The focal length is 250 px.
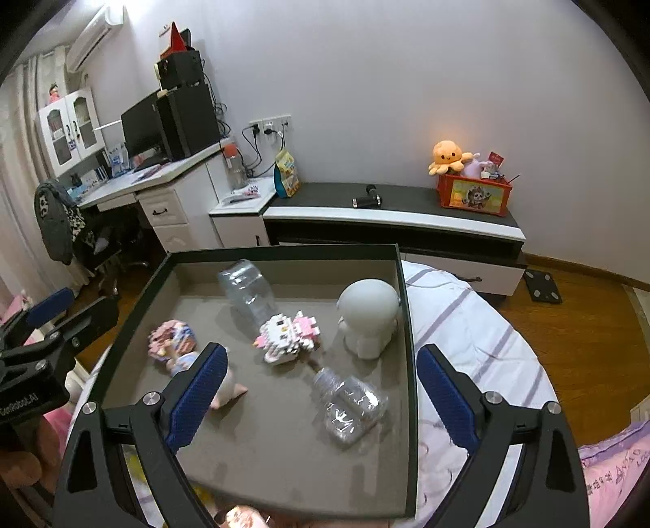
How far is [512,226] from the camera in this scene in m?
0.829

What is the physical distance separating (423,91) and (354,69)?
1.062 feet

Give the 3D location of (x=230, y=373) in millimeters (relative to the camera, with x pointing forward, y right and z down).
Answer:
(188, -74, 79)

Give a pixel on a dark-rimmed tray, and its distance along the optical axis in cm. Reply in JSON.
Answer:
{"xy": [408, 345], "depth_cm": 16.3}

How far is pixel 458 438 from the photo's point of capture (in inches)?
2.46

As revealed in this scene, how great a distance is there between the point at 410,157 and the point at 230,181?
0.951 metres

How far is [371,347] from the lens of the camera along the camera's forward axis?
0.203 m

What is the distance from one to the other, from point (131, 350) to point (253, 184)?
122.3 centimetres

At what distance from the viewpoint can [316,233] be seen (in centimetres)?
109.4

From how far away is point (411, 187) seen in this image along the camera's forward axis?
1.128 m

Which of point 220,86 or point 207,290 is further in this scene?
point 220,86

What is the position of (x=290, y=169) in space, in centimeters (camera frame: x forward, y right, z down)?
(114.8, -14.4, -53.9)

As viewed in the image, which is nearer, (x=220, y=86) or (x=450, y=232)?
(x=450, y=232)

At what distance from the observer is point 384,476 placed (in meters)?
0.136

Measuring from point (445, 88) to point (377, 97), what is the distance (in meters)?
0.326

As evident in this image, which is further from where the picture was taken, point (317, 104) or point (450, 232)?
point (317, 104)

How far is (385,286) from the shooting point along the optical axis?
18.6cm

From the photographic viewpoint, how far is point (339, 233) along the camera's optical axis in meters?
1.060
